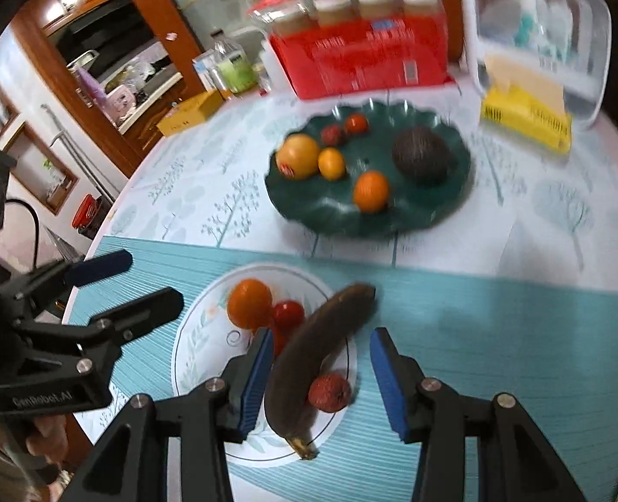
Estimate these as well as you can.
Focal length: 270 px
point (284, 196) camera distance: 11.4 inches
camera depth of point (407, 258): 8.9 inches
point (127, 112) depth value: 42.7 inches
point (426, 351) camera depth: 7.2 inches
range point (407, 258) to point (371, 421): 5.7 inches
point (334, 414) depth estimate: 7.1 inches
